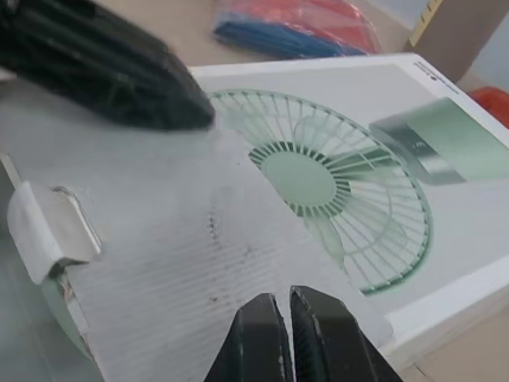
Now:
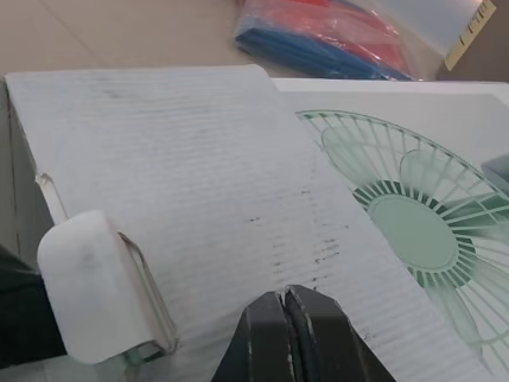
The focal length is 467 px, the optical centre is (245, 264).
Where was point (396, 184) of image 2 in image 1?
[289, 144]
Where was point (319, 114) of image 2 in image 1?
[228, 93]
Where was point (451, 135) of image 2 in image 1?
[346, 102]
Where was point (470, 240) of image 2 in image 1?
[348, 182]
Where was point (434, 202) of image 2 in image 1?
[321, 156]
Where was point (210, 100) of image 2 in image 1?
hidden
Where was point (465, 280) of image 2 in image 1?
[338, 211]
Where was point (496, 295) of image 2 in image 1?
[362, 222]
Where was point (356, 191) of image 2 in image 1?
[254, 150]
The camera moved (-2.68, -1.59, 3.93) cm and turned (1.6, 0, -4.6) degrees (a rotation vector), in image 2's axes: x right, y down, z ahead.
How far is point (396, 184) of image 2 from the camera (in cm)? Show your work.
Same point in image 1: (289, 144)
Lens distortion: small
Without the rotation = (289, 144) rotated by (-1.6, 0, 4.6) degrees = (298, 162)
Shift in x = 298 - 396 = -98 px
Pixels from centre = 298 - 245 = 53 px
Depth = (focal length * move right - pixels from centre * move ahead) / shift = (467 * (-2.68) - 53 * 3.93) / (-98) = (-1251.56 - 208.29) / (-98) = -1459.85 / (-98) = 14.9 cm
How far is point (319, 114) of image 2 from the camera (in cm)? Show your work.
Same point in image 1: (228, 93)
Lens distortion: small
Without the rotation = (228, 93) rotated by (-1.6, 0, 4.6) degrees = (241, 107)
Shift in x = 241 - 319 = -78 px
Pixels from centre = 241 - 245 = -4 px
Depth = (focal length * move right - pixels from centre * move ahead) / shift = (467 * (-2.68) - (-4) * 3.93) / (-78) = (-1251.56 - (-15.72)) / (-78) = -1235.84 / (-78) = 15.8 cm
